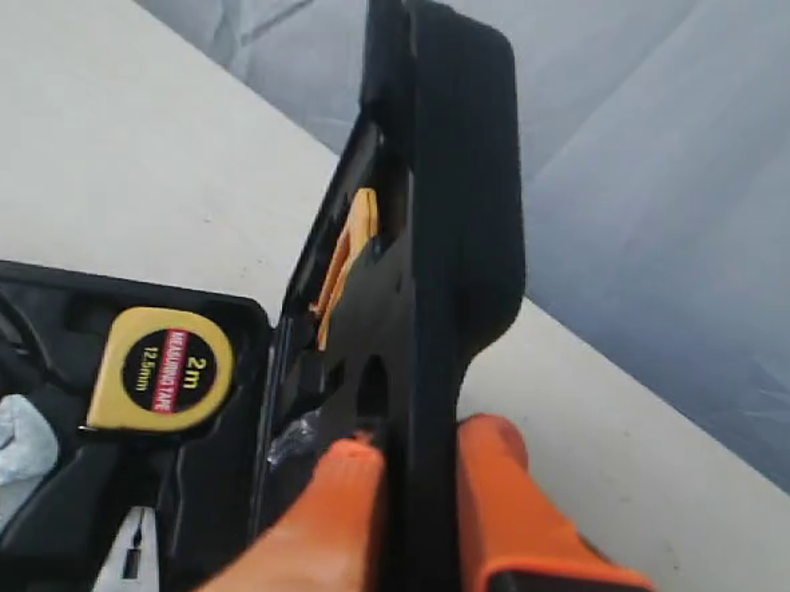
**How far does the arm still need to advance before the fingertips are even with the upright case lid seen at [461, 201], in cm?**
1.4 cm.

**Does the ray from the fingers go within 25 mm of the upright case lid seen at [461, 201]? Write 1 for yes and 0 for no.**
0

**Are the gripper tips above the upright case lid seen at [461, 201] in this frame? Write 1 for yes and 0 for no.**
0.

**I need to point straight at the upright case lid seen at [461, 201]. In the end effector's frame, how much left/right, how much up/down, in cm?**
Right by 0.7 cm, up by 4.6 cm.

